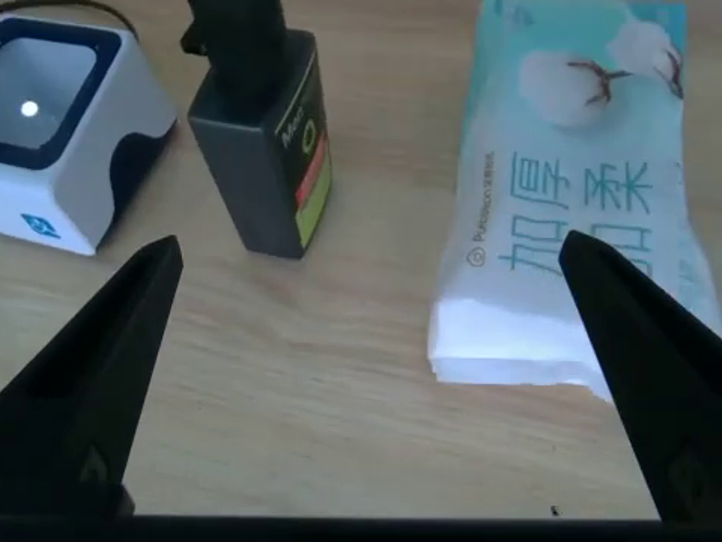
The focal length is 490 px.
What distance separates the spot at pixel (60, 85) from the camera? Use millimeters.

About 260 millimeters.

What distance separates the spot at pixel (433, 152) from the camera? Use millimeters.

About 328 millimeters.

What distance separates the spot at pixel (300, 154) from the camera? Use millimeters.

About 221 millimeters.

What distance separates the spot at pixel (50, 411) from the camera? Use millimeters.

About 70 millimeters.

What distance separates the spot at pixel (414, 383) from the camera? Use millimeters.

About 263 millimeters.

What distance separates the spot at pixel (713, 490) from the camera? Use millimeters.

About 77 millimeters.

